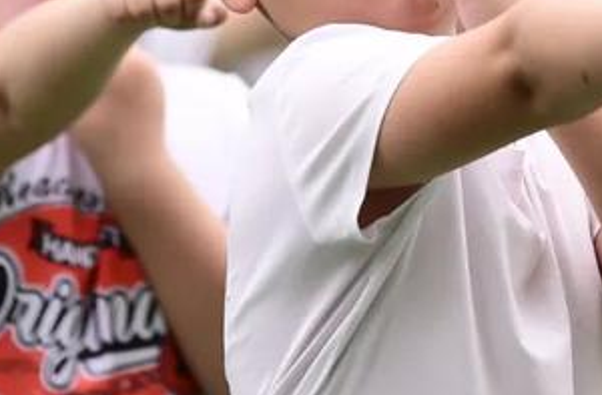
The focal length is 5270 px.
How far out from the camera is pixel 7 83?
5161 millimetres

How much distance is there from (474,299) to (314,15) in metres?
0.32

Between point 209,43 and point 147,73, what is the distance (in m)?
1.29

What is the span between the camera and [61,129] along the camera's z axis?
5243 mm

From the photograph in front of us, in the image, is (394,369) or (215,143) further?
(215,143)

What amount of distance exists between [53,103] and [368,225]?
38.5 inches

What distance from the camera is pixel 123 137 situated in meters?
5.48

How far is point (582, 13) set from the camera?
3728 mm

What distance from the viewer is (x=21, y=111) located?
5.17 m

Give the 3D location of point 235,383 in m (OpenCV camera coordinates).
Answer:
(-0.06, 0.16, 4.58)

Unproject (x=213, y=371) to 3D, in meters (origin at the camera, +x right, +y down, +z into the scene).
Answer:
(-0.09, 0.18, 5.52)

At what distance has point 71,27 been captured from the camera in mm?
4913

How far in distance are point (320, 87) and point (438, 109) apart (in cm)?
27

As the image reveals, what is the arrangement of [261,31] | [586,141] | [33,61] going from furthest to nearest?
[261,31]
[33,61]
[586,141]

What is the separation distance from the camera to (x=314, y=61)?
423cm

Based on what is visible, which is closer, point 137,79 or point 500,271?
point 500,271

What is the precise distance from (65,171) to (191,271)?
0.27 metres

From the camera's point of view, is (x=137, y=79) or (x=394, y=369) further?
(x=137, y=79)

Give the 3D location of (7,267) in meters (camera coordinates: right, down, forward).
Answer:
(-0.31, 0.07, 5.54)

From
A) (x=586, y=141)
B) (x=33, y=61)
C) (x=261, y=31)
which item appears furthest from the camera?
(x=261, y=31)

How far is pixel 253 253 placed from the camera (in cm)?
445

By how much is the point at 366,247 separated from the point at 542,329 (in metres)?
0.20

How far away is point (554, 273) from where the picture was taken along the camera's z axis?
442 cm
